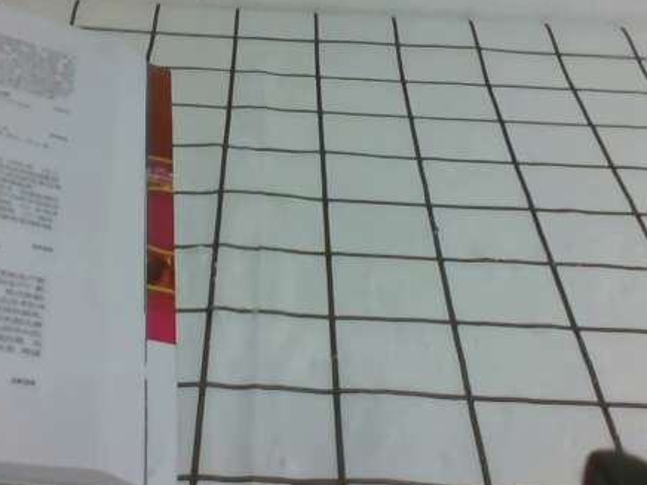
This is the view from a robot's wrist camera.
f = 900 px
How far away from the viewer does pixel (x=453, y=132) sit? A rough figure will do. 50 centimeters
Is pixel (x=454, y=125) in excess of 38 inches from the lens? no
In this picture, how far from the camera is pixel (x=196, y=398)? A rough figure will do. 35 centimeters
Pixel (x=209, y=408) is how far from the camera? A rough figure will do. 34 centimeters
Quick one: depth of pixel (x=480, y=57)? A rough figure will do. 56 centimeters
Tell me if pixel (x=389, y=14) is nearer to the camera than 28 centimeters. no
